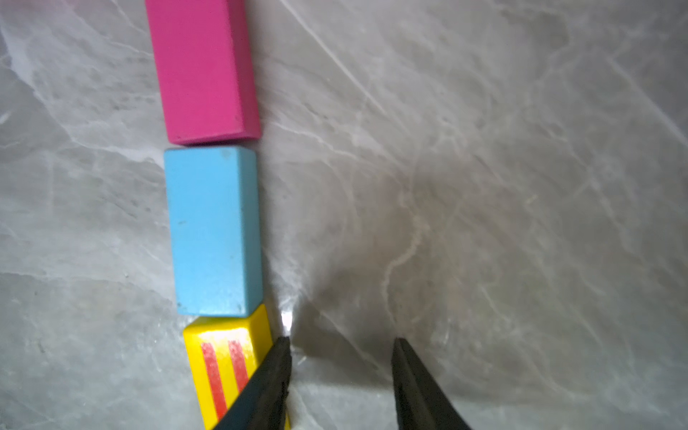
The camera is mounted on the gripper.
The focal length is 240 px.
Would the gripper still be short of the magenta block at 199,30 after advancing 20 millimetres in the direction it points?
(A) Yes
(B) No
(A)
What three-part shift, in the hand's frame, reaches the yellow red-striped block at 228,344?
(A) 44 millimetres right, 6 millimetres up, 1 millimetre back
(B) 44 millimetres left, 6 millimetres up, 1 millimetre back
(B)
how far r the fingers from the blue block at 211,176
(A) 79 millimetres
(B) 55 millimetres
(A)
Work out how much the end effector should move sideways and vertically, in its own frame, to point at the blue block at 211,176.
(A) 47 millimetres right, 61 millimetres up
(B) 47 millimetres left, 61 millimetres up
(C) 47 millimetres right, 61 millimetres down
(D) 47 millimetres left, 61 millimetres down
(B)
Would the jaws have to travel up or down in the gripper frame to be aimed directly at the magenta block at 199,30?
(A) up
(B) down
(A)
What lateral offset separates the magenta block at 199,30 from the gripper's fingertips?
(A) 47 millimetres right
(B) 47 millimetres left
(B)
